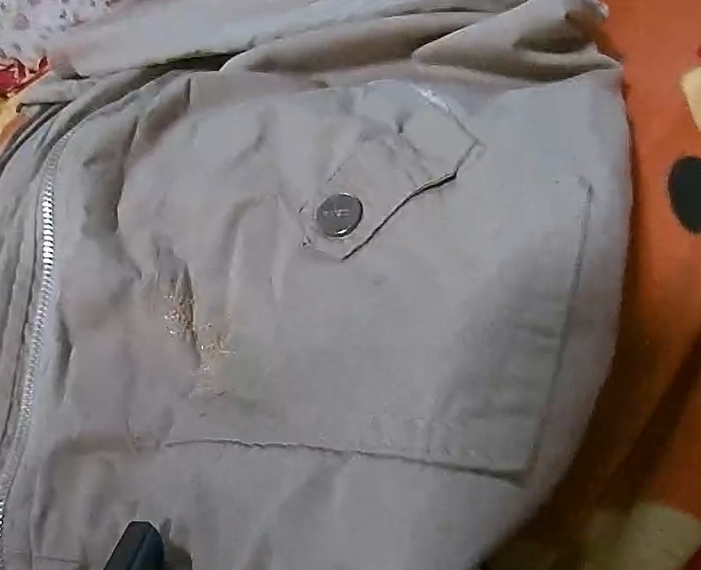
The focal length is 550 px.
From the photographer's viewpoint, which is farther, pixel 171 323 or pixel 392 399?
pixel 171 323

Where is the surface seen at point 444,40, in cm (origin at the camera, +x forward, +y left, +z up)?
(20.9, -4.0, 10.2)

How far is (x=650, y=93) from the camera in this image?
0.610ft

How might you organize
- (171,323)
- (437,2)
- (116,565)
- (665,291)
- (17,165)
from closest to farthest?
(116,565)
(665,291)
(171,323)
(437,2)
(17,165)

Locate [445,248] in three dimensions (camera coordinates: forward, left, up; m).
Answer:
(0.141, -0.025, 0.010)

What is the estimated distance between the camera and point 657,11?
0.770 feet

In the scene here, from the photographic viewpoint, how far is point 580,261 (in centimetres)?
11.7

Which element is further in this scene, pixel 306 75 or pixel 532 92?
pixel 306 75

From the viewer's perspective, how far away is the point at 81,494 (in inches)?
5.70

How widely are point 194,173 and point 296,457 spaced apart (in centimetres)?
13.2

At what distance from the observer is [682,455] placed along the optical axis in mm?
99

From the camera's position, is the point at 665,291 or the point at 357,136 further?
the point at 357,136

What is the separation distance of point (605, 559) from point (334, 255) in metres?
0.11

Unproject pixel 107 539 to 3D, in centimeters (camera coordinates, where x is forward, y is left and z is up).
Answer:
(13.4, 7.0, -7.2)

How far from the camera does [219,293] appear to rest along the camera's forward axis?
6.83 inches

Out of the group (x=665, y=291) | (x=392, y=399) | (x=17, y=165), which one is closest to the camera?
(x=392, y=399)

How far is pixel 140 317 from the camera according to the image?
0.17 metres

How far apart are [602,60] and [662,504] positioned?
0.529 ft

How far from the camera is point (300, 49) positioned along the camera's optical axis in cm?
23.5

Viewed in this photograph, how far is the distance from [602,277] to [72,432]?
0.530ft

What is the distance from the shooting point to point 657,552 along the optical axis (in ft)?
0.29

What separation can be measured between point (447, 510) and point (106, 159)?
0.625ft

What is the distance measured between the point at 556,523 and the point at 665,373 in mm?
46
